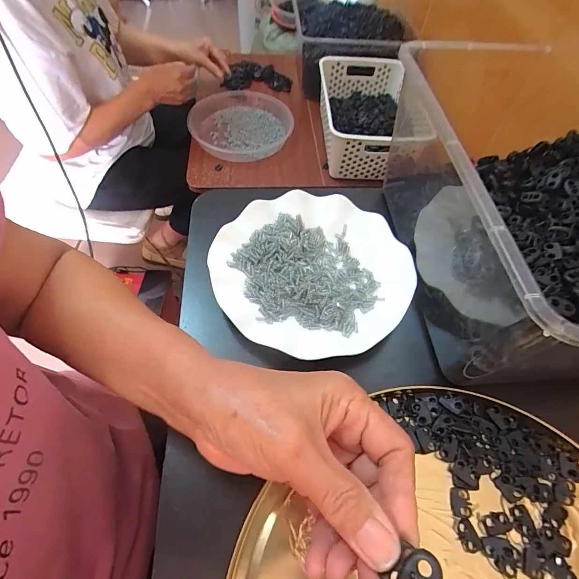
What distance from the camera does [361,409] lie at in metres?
0.178

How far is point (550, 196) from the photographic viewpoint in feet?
1.198

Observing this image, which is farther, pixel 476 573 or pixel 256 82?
pixel 256 82

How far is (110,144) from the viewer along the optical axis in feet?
2.679

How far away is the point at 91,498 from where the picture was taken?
0.253m

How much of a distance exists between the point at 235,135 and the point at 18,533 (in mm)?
797

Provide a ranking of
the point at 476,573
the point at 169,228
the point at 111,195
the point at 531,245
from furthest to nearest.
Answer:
the point at 169,228, the point at 111,195, the point at 531,245, the point at 476,573

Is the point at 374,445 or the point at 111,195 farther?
the point at 111,195

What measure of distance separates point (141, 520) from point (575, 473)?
1.190 ft

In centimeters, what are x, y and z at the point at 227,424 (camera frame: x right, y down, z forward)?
(-3.1, 6.7, 16.8)

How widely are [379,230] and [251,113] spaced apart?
663 millimetres

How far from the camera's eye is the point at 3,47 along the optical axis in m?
0.555

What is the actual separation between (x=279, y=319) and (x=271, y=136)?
0.636 metres

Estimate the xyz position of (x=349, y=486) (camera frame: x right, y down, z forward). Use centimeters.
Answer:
(2.7, 8.9, 15.6)

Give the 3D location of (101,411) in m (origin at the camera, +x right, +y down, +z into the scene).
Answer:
(-0.191, 0.124, 0.347)

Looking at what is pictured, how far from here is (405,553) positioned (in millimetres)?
145

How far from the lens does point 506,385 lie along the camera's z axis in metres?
0.294

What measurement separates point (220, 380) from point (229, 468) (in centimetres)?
5.3

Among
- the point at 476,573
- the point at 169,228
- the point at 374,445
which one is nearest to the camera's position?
the point at 374,445

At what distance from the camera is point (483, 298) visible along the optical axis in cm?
30.0

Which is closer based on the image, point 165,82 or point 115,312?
point 115,312

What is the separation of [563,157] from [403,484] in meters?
0.413

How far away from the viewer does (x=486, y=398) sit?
27.4cm
